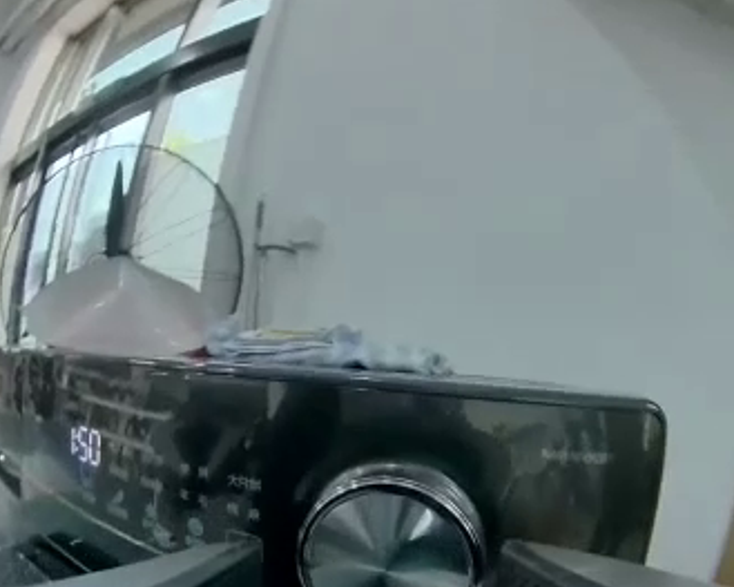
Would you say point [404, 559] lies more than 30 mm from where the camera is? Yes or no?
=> yes
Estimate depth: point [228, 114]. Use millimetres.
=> Maybe 1658 mm.
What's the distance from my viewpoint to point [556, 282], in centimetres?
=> Roughly 80.0 cm from the viewpoint.
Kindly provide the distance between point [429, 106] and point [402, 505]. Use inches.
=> ~44.4 in
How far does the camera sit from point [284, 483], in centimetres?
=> About 11.6 cm from the camera.
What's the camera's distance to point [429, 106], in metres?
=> Depth: 1.003 m.
